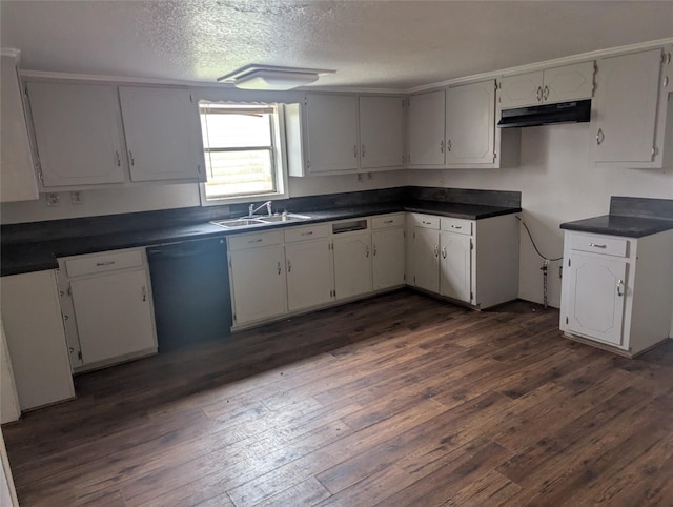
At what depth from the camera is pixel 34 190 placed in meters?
2.93

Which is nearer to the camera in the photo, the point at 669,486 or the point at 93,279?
the point at 669,486

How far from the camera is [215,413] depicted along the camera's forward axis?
2893 millimetres

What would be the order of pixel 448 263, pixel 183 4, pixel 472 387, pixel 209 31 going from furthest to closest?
pixel 448 263
pixel 472 387
pixel 209 31
pixel 183 4

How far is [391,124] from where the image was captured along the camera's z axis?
5176 mm

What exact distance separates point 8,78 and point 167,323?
6.58ft

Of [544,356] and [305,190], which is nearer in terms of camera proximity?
[544,356]

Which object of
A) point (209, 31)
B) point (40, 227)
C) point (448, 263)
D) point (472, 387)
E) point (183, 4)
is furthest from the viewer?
point (448, 263)

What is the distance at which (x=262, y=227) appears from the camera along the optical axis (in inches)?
163

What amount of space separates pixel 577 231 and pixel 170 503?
3.20 m

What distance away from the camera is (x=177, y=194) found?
423 centimetres

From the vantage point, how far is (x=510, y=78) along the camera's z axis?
161 inches

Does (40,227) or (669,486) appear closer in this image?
(669,486)

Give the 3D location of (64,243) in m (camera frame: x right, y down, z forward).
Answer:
(-2.11, -0.08, 3.61)

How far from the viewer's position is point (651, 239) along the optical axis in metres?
3.26

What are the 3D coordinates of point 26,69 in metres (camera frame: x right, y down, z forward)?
(-2.15, -1.27, 3.23)

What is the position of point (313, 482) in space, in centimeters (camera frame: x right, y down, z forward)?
(-11, 110, 224)

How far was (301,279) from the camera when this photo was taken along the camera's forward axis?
4441 mm

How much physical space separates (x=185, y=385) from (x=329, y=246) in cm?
191

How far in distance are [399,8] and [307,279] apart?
277 cm

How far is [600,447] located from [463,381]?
0.91 metres

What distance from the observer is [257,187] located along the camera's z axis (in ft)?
15.5

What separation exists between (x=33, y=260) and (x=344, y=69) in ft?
8.54
